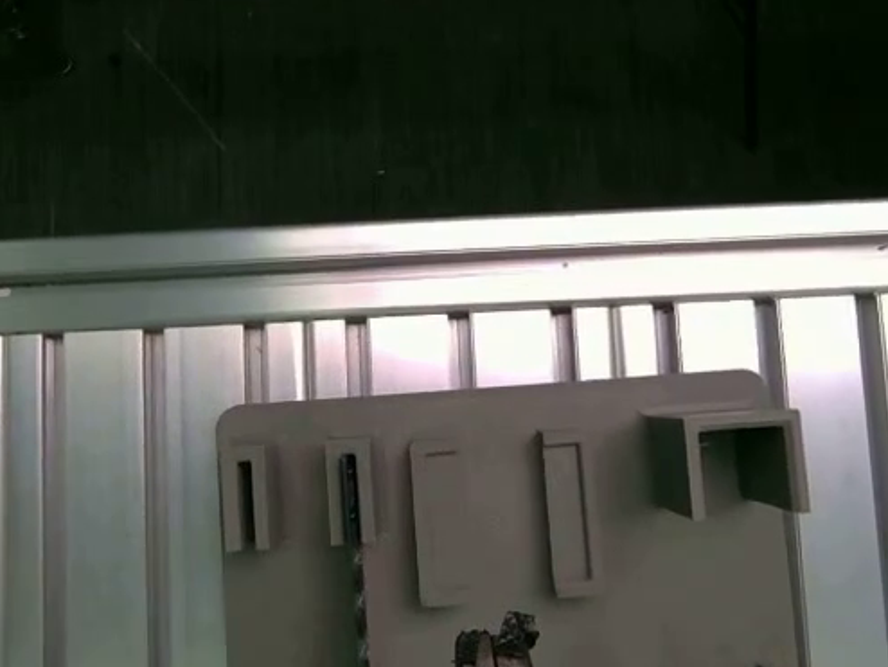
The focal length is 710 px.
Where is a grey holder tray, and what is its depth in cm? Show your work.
Location: (613, 509)
Edges: (225, 596), (792, 565)
Apparent size = √((792 - 225)² + (596 - 565)²) = 568 px
True size ≈ 21.0 cm
Depth = focal length × true size / apparent size = 710 × 21.0 / 568 = 26.2 cm
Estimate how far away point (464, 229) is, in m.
0.28
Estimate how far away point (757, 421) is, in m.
0.23
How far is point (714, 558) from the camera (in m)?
0.26
